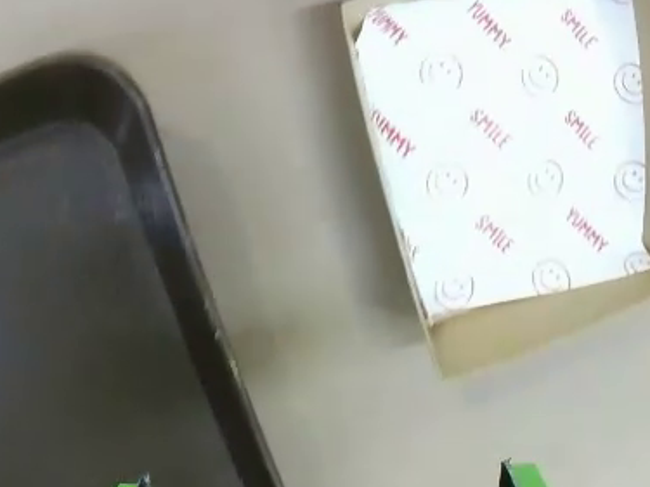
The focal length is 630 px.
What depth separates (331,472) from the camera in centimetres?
26.9

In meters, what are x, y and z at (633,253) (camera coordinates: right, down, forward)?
(0.141, 0.003, 0.264)

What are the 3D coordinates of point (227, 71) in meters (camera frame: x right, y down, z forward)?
(-0.037, -0.065, 0.231)

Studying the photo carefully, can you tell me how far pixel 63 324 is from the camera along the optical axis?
0.227 m

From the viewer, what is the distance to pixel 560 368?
0.284 m

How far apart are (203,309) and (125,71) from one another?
0.094 meters

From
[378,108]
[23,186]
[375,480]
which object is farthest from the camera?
[375,480]

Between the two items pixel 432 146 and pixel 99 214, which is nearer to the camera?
pixel 99 214

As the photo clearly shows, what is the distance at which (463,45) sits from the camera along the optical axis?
9.48 inches

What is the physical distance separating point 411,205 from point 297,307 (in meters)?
0.062

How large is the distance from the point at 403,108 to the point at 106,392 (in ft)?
0.532

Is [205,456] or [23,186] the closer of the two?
[23,186]

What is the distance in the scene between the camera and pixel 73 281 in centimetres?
22.5

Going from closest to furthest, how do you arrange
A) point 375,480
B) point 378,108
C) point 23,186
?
point 23,186, point 378,108, point 375,480

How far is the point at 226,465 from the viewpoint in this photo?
0.816 ft

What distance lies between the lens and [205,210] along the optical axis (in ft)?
0.781

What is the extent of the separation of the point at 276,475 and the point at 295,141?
0.464 ft

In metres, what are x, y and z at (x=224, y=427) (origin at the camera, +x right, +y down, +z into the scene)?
(-0.041, 0.074, 0.244)

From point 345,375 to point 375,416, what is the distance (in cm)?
2.5

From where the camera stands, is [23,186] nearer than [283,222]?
Yes

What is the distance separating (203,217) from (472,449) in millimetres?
164

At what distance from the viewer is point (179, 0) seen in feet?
0.729

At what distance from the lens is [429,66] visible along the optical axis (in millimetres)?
241
